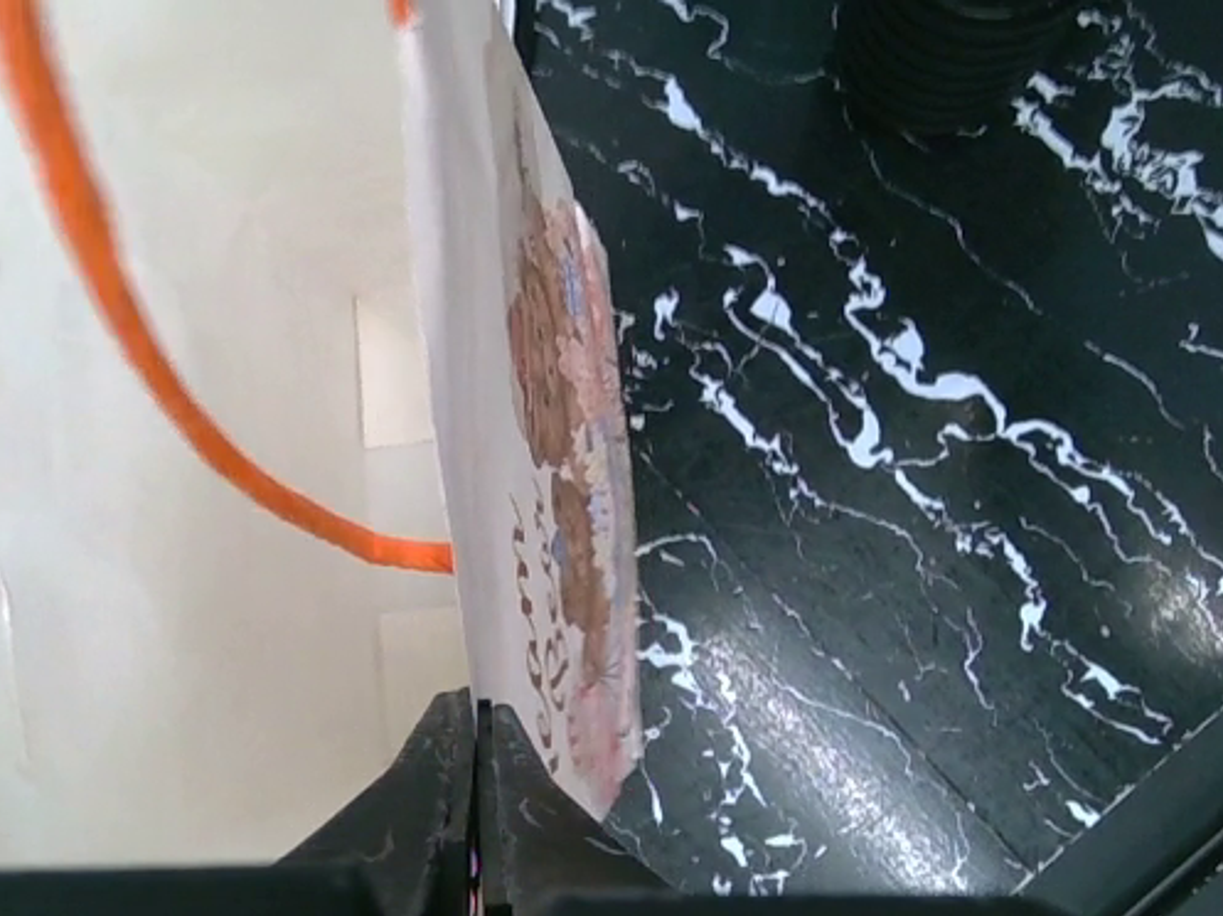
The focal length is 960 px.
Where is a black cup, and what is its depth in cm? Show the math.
Location: (926, 67)
Edges: (837, 67), (1034, 67)
Apparent size = 1034 - 837 = 197 px
True size ~ 8.0 cm
Distance = focal length * true size / apparent size = 960 * 8.0 / 197 = 39.0 cm
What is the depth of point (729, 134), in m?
0.45
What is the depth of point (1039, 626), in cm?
40.8
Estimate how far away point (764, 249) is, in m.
0.44
